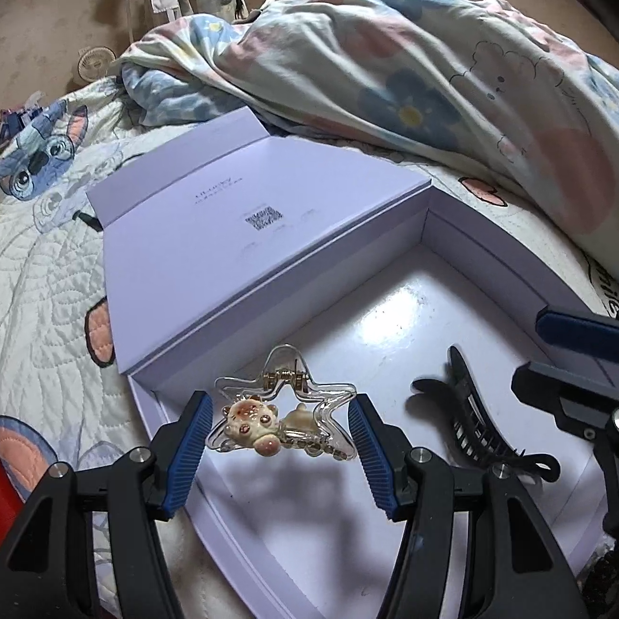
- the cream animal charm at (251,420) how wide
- 1.8 centimeters
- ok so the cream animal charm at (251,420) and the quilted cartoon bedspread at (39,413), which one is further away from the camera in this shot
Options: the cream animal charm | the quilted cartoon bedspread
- the quilted cartoon bedspread
